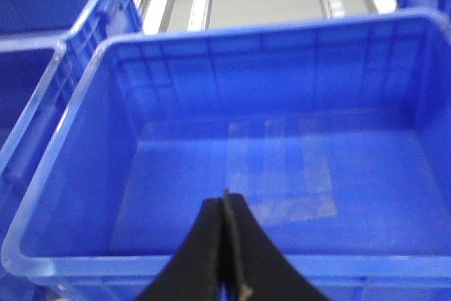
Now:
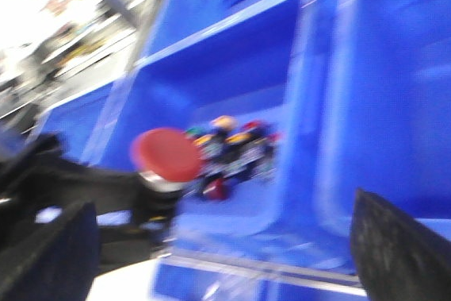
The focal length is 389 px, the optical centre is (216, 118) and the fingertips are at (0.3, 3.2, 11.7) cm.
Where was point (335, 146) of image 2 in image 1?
[34, 192]
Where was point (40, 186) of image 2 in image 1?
out of view
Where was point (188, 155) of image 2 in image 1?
out of view
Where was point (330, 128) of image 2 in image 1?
[38, 175]
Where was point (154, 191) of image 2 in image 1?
out of view
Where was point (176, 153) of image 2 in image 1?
out of view
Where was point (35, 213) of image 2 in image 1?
out of view
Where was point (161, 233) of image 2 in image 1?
out of view
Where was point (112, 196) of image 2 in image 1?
out of view
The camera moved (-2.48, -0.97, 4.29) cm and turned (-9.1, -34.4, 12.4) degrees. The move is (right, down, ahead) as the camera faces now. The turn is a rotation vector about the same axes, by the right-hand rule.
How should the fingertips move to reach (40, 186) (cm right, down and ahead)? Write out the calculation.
Match in image 1: out of view, so can't triangulate
Depth ≈ 24.0 cm
Right of the camera = (x − centre x) × depth / focal length = (40 − 216) × 24.0 / 389 = -10.9 cm
Down from the camera = (y − centre y) × depth / focal length = (186 − 118) × 24.0 / 389 = 4.2 cm
Offset = (right, down, depth) − fingertips = (-10.9, 4.2, 24.0) − (0.3, 3.2, 11.7) = (-11.2, 1.0, 12.3) cm
Between the fingers? no
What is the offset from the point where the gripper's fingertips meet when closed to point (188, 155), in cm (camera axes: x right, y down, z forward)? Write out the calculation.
Match in image 1: out of view, so can't triangulate
Depth ≈ 20.4 cm
Right of the camera = (x − centre x) × depth / focal length = (188 − 216) × 20.4 / 389 = -1.5 cm
Down from the camera = (y − centre y) × depth / focal length = (155 − 118) × 20.4 / 389 = 1.9 cm
Offset = (right, down, depth) − fingertips = (-1.5, 1.9, 20.4) − (0.3, 3.2, 11.7) = (-1.8, -1.3, 8.7) cm
Between the fingers? no
